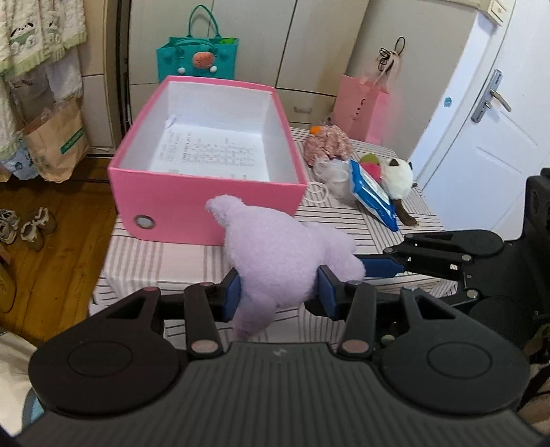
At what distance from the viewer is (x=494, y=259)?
13.6 centimetres

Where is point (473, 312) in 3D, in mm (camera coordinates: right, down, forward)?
(106, 54, 101)

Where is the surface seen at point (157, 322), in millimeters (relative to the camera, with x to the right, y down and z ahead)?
(-42, 38, 76)

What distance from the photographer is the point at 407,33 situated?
2.365 ft

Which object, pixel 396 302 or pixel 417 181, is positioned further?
pixel 417 181

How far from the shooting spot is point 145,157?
13.63 inches

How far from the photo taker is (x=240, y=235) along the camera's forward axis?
0.155m

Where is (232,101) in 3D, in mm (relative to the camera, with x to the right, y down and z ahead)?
(-88, -211, 454)

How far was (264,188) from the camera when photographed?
0.251m

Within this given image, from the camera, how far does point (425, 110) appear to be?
0.698 meters

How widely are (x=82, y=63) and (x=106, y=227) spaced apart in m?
0.847

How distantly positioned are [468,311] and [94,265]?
1.187 metres

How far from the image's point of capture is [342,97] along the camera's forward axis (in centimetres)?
105.0

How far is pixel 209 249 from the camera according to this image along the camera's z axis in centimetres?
31.0

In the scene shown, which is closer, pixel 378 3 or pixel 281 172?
pixel 281 172

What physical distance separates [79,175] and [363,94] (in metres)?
1.535

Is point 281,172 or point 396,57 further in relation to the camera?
point 396,57

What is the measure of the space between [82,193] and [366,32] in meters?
1.694

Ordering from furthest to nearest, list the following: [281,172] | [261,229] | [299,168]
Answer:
[281,172] → [299,168] → [261,229]

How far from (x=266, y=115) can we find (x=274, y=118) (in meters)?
0.073

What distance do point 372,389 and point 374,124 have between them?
38.67 inches

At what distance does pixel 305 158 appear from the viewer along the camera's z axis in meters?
0.490

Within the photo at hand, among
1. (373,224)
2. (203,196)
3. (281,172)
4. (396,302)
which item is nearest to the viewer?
(396,302)
